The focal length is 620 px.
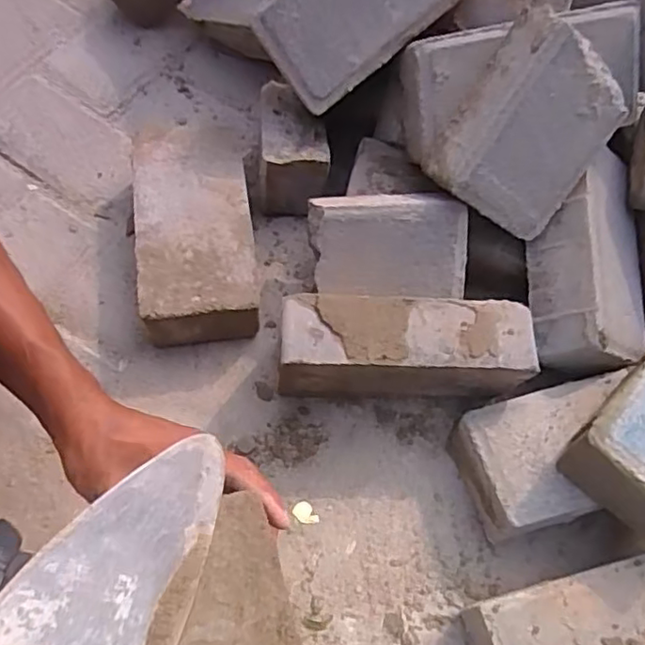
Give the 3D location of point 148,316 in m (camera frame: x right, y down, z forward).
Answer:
(-0.151, -0.004, 0.531)

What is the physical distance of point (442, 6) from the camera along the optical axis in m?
0.555

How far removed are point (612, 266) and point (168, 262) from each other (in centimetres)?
39.7

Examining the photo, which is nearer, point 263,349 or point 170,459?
point 170,459

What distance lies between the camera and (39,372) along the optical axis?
380mm

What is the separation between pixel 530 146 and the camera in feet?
1.699

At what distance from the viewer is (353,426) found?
57.7 cm

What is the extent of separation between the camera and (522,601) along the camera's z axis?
0.458m

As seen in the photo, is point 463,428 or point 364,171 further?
point 364,171

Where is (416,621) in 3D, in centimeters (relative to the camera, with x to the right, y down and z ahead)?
(7.8, 24.8, 50.3)

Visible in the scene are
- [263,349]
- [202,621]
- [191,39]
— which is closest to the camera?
[202,621]

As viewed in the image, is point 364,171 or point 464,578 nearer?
point 464,578

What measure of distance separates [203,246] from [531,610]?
40.1 centimetres

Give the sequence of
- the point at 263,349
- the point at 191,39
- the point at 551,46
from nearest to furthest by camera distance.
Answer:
the point at 551,46 → the point at 263,349 → the point at 191,39

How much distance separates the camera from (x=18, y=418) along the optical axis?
1.745ft

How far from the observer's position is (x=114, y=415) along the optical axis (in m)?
0.384

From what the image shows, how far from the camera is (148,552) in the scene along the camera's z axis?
0.978 feet

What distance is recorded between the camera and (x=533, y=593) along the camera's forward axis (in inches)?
18.18

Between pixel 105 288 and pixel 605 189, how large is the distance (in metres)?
0.476

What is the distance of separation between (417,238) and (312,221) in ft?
0.308

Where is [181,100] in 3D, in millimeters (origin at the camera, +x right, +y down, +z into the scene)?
(-161, -251, 718)

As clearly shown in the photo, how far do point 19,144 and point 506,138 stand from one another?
48.5cm

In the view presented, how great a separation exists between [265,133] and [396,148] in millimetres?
135
